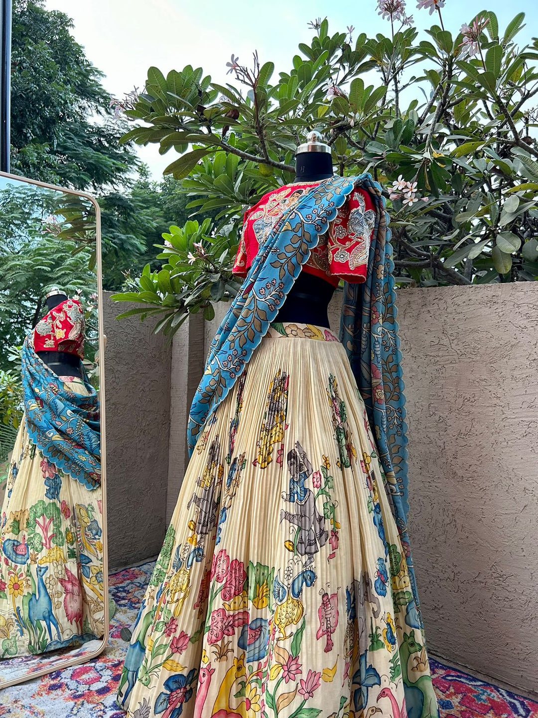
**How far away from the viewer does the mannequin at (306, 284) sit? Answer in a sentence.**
The mannequin at (306, 284) has a depth from the camera of 232.1 centimetres.

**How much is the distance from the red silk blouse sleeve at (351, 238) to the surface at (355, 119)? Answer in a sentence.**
The surface at (355, 119) lies at a distance from the red silk blouse sleeve at (351, 238) of about 66.0 centimetres.

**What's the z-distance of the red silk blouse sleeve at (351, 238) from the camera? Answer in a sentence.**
Seen from the camera, the red silk blouse sleeve at (351, 238) lies at a depth of 223.8 centimetres.

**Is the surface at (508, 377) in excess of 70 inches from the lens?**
yes

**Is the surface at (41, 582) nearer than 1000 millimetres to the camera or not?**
no

